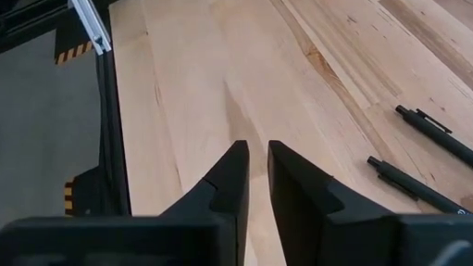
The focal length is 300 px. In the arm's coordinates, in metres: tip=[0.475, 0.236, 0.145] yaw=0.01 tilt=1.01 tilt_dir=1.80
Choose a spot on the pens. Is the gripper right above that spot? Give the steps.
Pens: at (445, 141)
Going straight down, the gripper lands at: (310, 231)
Gap right in the image ≈ 0.111 m
Gap up in the image ≈ 0.058 m
Image right, in the arm's axes = (cos(yaw), sin(yaw)) = (cos(0.01), sin(0.01)) = (1.000, 0.010)
Image up, in the arm's axes = (-sin(yaw), cos(yaw)) = (-0.010, 1.000)
Move = gap right · image right + gap up · image up = 0.111 · (1.000, 0.010) + 0.058 · (-0.010, 1.000) = (0.110, 0.059) m
Target = tip + move = (0.475, 0.236) + (0.110, 0.059) = (0.585, 0.295) m
Length of the move = √(0.110² + 0.059²) = 0.125 m
Lined up (within 0.02 m)? 0.125 ≥ 0.02, so no
